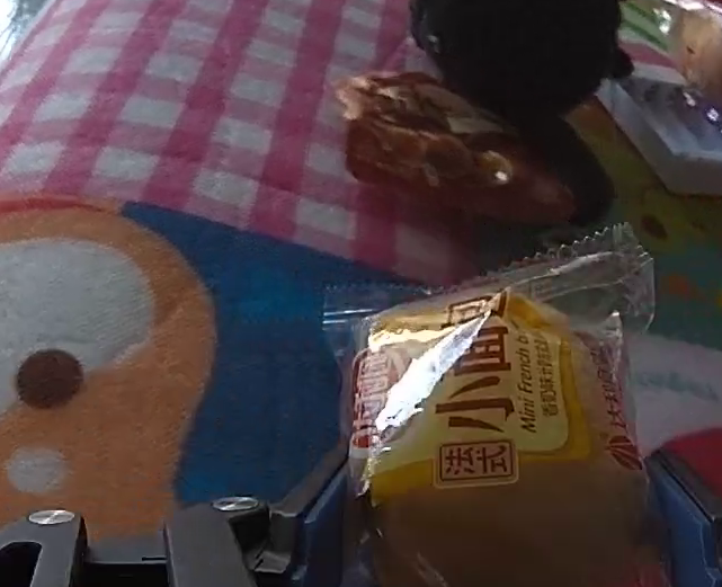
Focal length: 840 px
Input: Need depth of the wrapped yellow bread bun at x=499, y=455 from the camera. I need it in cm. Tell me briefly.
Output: The wrapped yellow bread bun at x=499, y=455 sits about 12.8 cm away.
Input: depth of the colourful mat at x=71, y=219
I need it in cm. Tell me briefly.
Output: 22.7 cm from the camera.
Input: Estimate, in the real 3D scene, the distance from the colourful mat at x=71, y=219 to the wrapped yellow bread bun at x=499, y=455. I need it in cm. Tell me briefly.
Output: Around 14.9 cm, point to point.
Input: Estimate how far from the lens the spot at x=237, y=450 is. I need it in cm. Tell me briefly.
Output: Estimated at 18.7 cm.
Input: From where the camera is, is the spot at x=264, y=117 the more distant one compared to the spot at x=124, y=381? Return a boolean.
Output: true
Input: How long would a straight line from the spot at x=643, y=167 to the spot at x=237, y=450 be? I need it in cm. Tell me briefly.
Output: 22.5 cm
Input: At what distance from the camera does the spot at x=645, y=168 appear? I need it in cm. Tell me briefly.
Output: Estimated at 33.6 cm.
